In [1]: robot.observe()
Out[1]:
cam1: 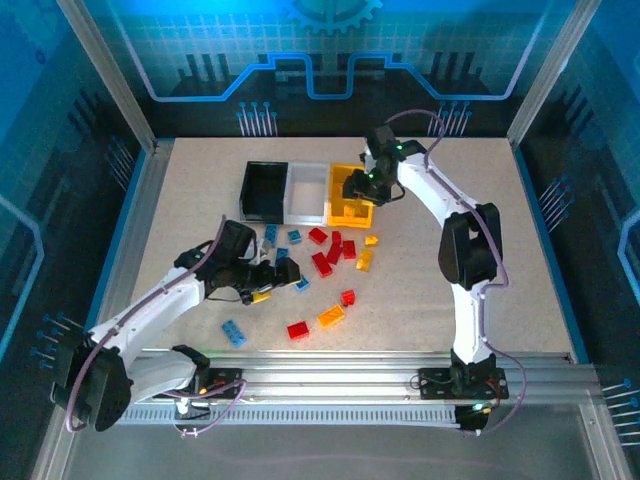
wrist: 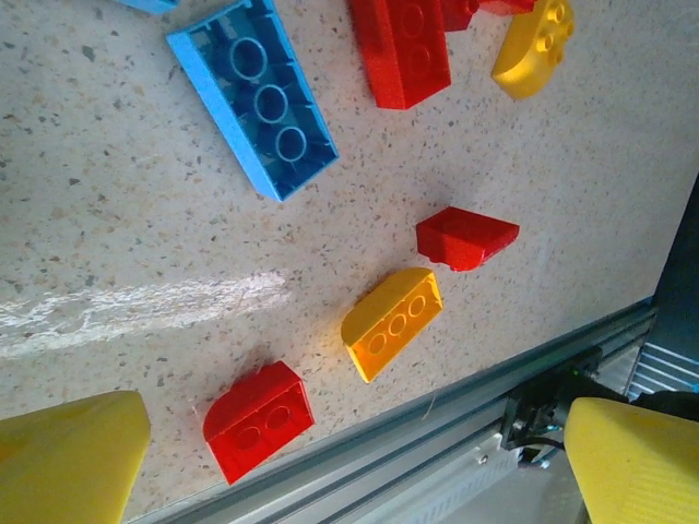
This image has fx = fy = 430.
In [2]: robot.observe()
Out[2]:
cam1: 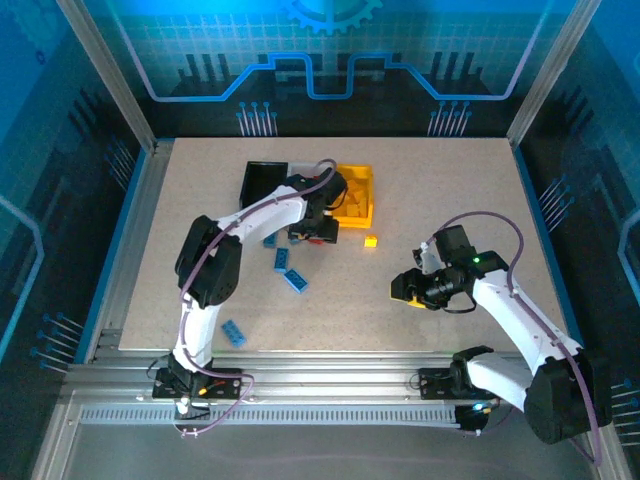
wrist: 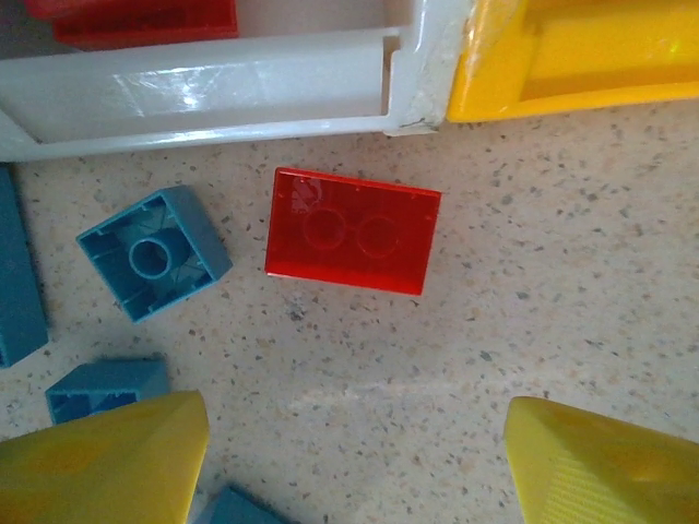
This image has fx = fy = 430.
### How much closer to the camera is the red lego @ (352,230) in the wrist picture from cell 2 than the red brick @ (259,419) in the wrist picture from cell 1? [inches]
2.6 inches

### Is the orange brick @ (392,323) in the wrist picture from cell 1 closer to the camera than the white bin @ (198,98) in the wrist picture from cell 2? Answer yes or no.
No

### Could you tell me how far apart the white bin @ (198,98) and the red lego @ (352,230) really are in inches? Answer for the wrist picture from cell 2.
2.1 inches

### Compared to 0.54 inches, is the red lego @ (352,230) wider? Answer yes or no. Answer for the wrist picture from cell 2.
Yes

